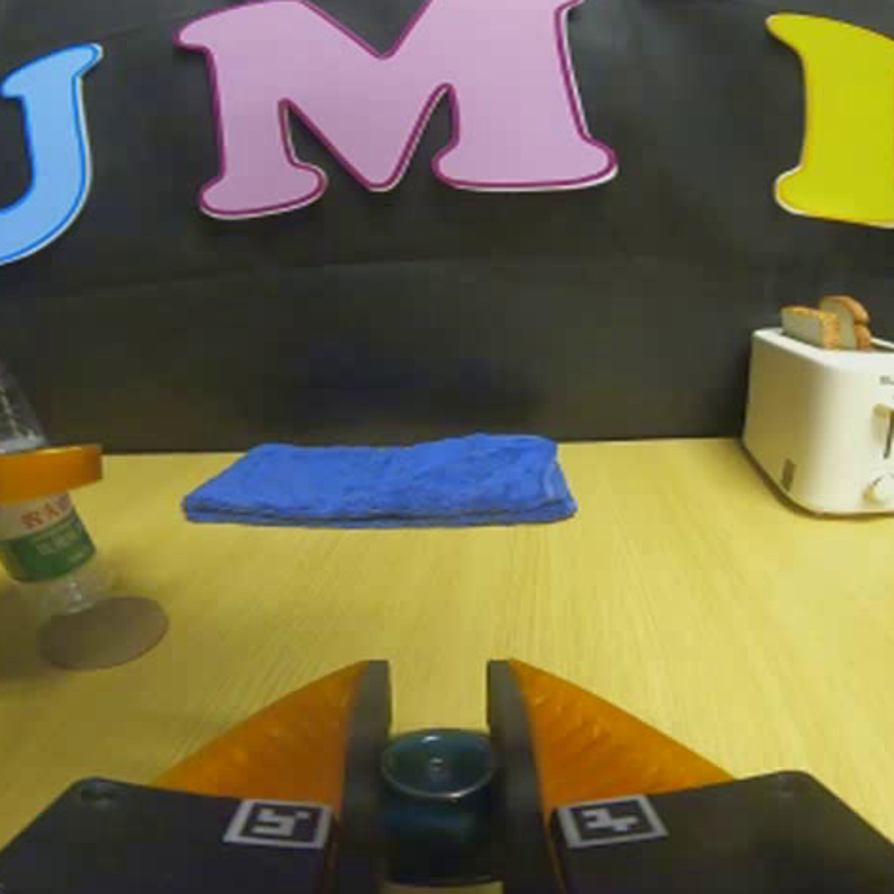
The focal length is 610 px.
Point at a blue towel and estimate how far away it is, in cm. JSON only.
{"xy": [483, 478], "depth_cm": 55.2}
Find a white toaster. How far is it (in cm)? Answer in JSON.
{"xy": [847, 402], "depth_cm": 38.6}
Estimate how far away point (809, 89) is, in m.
0.421
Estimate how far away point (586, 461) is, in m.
0.620
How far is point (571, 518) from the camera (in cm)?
50.5
